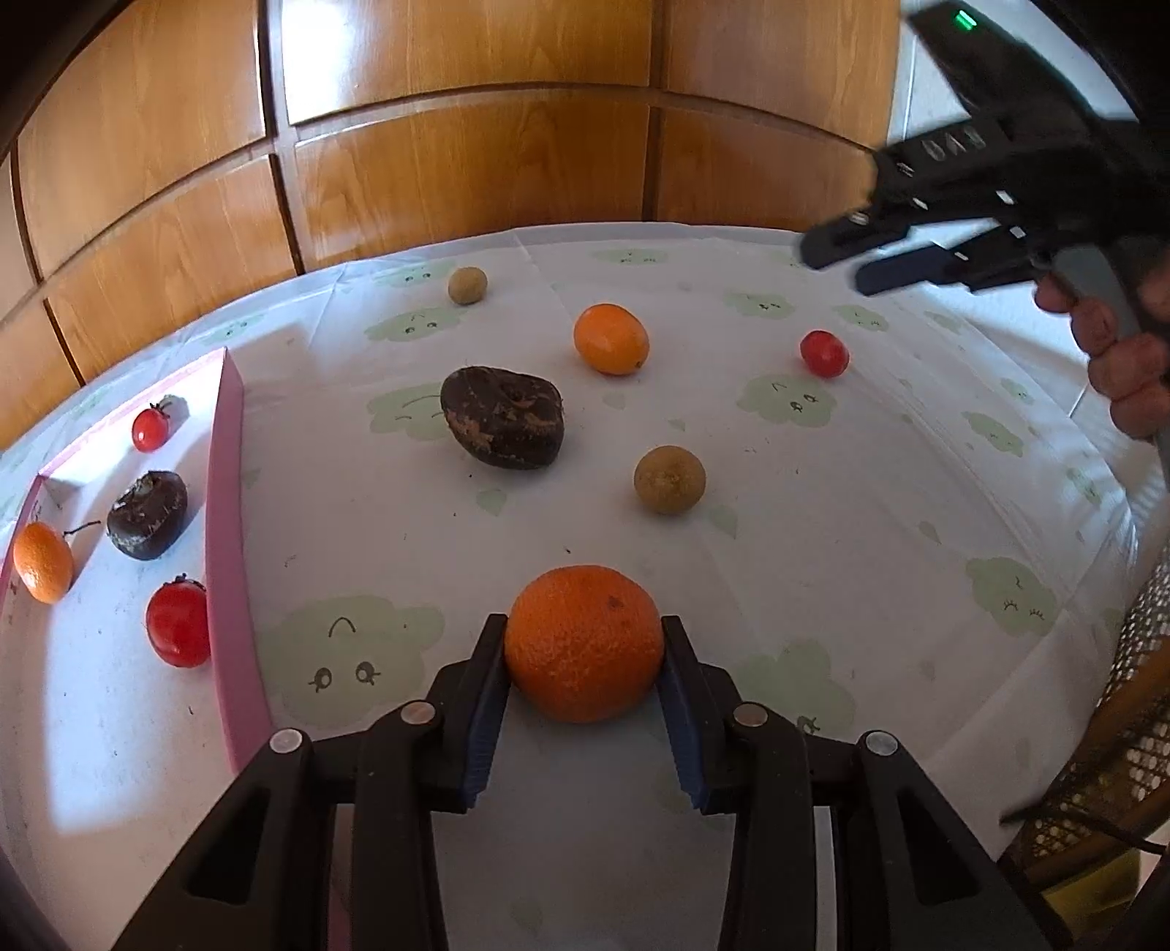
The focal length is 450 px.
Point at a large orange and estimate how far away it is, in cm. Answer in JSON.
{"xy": [583, 642], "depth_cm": 9.2}
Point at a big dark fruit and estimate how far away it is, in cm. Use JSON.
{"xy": [504, 426], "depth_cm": 15.0}
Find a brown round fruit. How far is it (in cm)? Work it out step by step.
Position in the image: (670, 480)
Endpoints: (633, 480), (706, 480)
Size in the image = 706 − 633 = 73 px
Physical size ≈ 2.5 cm
Depth = focal length × physical size ÷ size in the image = 450 × 2.5 ÷ 73 = 15.4 cm
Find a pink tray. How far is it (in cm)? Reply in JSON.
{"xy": [228, 512], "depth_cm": 13.4}
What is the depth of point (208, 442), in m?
0.174
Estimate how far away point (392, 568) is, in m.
0.140
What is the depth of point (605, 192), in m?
0.400
